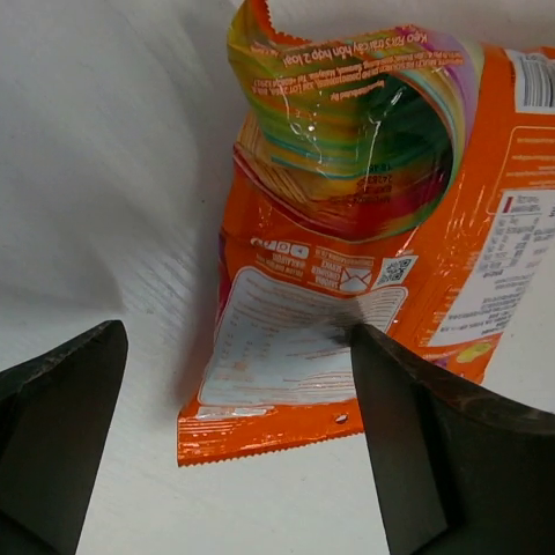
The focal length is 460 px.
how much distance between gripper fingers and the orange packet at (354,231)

5.1 cm

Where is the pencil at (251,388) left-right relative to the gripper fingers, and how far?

I don't see any pencil in this image.

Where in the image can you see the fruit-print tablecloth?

I don't see the fruit-print tablecloth anywhere in the frame.

